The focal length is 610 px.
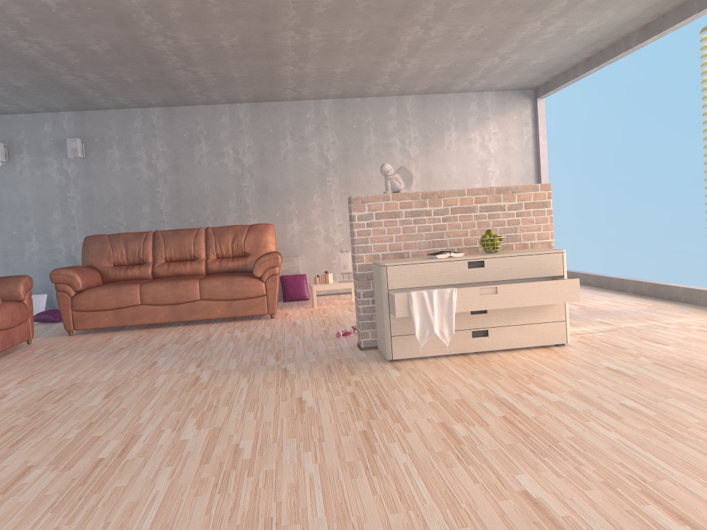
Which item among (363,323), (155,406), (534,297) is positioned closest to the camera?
(155,406)

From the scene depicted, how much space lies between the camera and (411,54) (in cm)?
590

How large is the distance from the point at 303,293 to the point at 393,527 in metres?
5.77

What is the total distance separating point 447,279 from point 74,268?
4002 millimetres

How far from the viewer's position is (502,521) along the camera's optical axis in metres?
1.71

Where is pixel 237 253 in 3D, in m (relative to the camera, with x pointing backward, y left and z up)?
(-6.66, 1.26, 0.12)

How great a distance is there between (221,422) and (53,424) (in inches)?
34.0

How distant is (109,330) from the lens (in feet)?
19.9

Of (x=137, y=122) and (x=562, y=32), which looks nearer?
(x=562, y=32)

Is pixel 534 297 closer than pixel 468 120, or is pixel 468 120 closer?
pixel 534 297

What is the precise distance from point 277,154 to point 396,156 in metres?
1.51

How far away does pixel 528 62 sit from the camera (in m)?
6.54

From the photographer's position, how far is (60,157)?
24.2 feet

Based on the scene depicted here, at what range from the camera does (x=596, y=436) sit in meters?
2.29

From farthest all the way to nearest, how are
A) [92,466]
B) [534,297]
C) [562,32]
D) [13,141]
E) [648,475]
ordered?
[13,141], [562,32], [534,297], [92,466], [648,475]

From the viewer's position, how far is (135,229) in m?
7.52

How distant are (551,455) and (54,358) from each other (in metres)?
3.95

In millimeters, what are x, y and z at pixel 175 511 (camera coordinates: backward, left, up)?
(-1910, 557, -770)

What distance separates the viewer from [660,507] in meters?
1.72

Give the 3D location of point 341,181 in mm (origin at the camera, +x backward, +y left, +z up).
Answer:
(-7763, 153, 1055)

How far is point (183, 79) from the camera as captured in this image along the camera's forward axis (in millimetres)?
6260

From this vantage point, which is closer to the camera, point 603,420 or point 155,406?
point 603,420

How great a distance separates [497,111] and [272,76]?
3.12 metres
